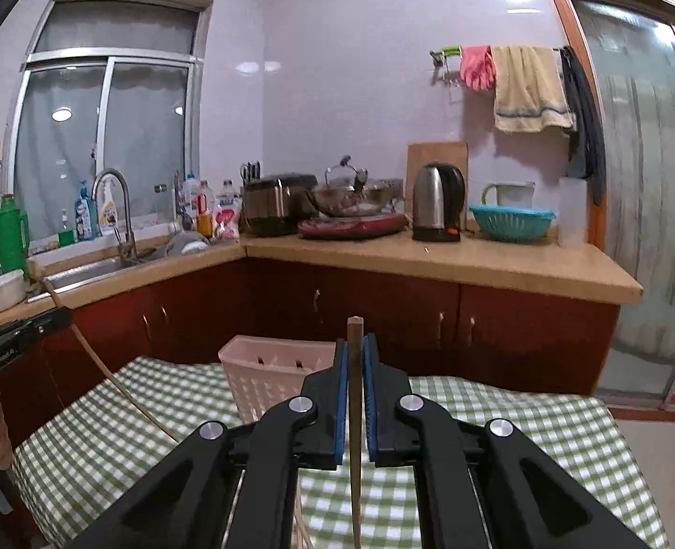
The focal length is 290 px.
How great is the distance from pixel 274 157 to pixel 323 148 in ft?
1.279

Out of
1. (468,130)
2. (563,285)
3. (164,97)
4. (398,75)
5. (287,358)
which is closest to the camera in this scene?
(287,358)

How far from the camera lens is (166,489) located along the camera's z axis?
41mm

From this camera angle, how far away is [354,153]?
1.305 metres

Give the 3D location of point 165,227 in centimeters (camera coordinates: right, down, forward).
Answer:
(-85.3, -23.0, 123.6)

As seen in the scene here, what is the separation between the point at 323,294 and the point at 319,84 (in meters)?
1.184

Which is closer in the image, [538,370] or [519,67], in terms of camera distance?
[538,370]

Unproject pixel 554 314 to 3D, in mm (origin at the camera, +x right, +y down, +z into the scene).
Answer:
(441, 82, 466)

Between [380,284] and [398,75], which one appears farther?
[398,75]

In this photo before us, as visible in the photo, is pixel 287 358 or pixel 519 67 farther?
pixel 519 67

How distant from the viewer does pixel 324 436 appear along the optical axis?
6.5cm

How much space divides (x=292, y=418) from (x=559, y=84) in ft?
3.899

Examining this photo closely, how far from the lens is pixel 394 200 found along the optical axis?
1.189 meters

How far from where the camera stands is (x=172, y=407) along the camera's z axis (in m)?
0.435

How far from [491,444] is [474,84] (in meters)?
1.121

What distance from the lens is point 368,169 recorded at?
1278 millimetres

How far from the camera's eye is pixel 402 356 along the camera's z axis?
2.365 ft

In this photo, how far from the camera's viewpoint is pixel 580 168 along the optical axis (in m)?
0.667

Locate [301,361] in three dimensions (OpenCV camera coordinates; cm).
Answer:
(-5.1, 12.0, 38.7)

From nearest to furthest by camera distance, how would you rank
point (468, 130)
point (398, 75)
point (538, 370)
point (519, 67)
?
point (538, 370), point (519, 67), point (468, 130), point (398, 75)

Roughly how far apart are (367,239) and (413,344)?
370 millimetres

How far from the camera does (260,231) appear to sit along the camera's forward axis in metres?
1.115

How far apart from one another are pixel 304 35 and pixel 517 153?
137.4cm
